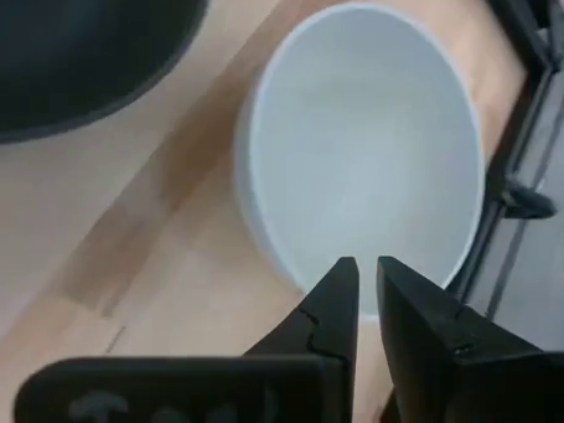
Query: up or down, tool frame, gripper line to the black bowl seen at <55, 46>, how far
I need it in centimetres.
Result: Up by 5.8 centimetres
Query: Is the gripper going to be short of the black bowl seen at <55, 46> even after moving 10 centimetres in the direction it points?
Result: No
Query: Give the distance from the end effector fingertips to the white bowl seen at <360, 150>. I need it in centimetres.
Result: 16.7 centimetres
